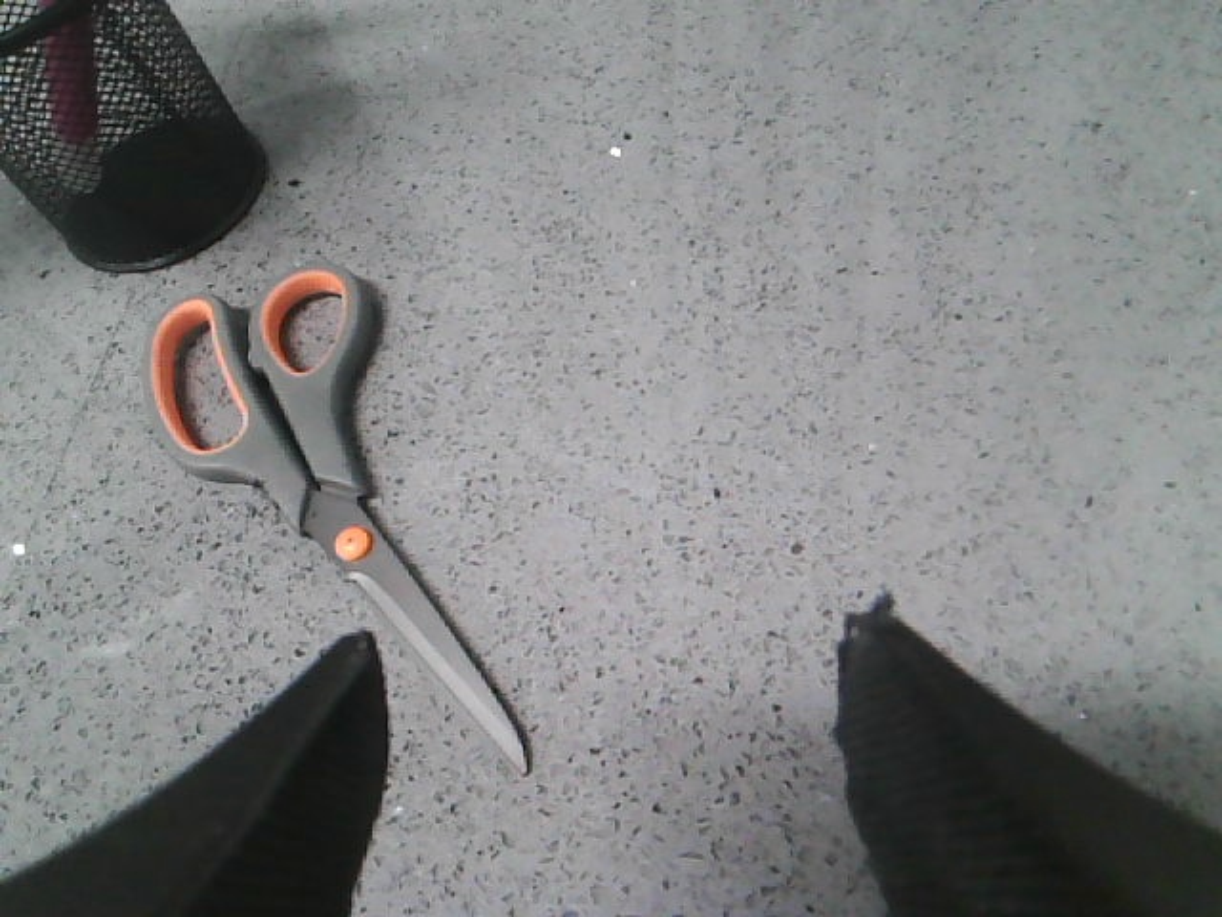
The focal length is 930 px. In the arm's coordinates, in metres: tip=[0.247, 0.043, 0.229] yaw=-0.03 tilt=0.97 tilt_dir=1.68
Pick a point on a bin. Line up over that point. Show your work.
Bin: at (134, 142)
Where the gripper would land: (734, 861)
Error right in the image: about -0.180 m
Error up in the image: about 0.235 m
Image right, in the arm's axes = (cos(yaw), sin(yaw)) = (cos(-0.03), sin(-0.03)) = (1.000, -0.030)
Image up, in the arm's axes = (-sin(yaw), cos(yaw)) = (0.030, 1.000)
Move = error right * image right + error up * image up = -0.180 * (1.000, -0.030) + 0.235 * (0.030, 1.000) = (-0.173, 0.240) m
Goal = tip + move = (0.247, 0.043) + (-0.173, 0.240) = (0.074, 0.283) m
Length of the move = sqrt((-0.173)^2 + 0.240^2) = 0.296 m
Lined up already (within 0.02 m)? 0.296 >= 0.02, so no
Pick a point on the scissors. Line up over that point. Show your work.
Scissors: at (287, 413)
Where the gripper would land: (734, 861)
Error right in the image: about -0.125 m
Error up in the image: about 0.134 m
Image right, in the arm's axes = (cos(yaw), sin(yaw)) = (cos(-0.03), sin(-0.03)) = (1.000, -0.030)
Image up, in the arm's axes = (-sin(yaw), cos(yaw)) = (0.030, 1.000)
Move = error right * image right + error up * image up = -0.125 * (1.000, -0.030) + 0.134 * (0.030, 1.000) = (-0.121, 0.138) m
Goal = tip + move = (0.247, 0.043) + (-0.121, 0.138) = (0.126, 0.181) m
Length of the move = sqrt((-0.121)^2 + 0.138^2) = 0.184 m
Lined up already (within 0.02 m)? 0.184 >= 0.02, so no
